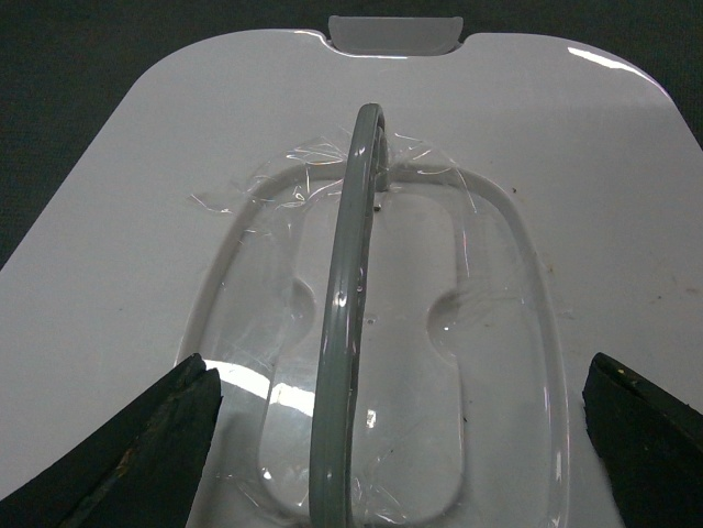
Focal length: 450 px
From the lens, the spot at (677, 202) is about 14.9 centimeters away.
A string stretched from the spot at (483, 367) to the spot at (677, 202) would measure 9.8 centimeters.
The distance between the lens and the spot at (411, 168) is 15.7 centimeters.
The camera sees the spot at (536, 464) at a depth of 9.8 centimeters.
The range from the camera to the spot at (44, 131) is 20.2 centimeters.
